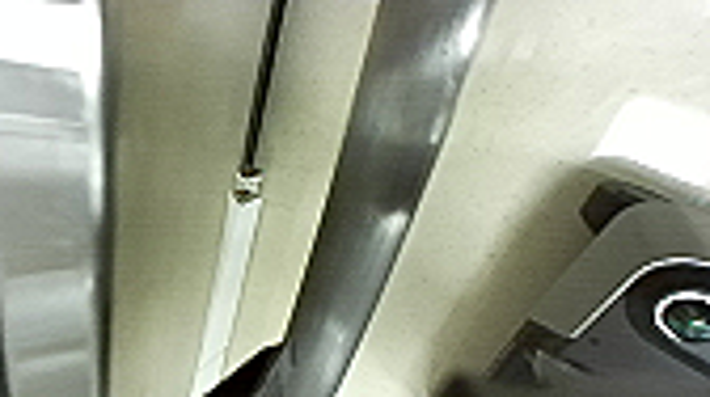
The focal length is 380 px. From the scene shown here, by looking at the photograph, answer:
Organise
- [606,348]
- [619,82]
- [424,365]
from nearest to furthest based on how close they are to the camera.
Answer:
[606,348] → [619,82] → [424,365]

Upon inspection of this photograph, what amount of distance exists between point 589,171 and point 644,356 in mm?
319

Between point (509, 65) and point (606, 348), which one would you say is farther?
point (509, 65)

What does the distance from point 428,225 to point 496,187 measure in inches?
6.55

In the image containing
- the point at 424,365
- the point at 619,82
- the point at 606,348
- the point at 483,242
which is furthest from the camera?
the point at 424,365

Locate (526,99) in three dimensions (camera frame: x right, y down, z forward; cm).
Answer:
(28.5, -16.5, 63.4)

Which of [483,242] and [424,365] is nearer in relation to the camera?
[483,242]

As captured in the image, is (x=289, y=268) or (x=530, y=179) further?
(x=289, y=268)

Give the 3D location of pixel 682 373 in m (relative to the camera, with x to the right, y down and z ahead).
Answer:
(0.329, 0.176, 0.382)

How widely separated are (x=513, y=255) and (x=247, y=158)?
21.93 inches

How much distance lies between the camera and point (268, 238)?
1012mm

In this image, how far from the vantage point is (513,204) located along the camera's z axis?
691 millimetres

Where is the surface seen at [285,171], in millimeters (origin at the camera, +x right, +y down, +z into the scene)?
(-164, -65, 912)

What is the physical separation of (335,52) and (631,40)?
49.4 centimetres

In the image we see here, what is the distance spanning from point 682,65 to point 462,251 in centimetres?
45.3

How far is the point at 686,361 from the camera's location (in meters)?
0.374

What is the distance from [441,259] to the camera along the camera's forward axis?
0.800 meters

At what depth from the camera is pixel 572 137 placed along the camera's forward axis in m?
0.620

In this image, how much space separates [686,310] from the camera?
36.4 cm

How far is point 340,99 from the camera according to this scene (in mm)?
801

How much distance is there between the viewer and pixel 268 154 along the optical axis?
2.965 feet

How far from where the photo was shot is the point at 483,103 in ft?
2.217

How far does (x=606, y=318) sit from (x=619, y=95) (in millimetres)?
372
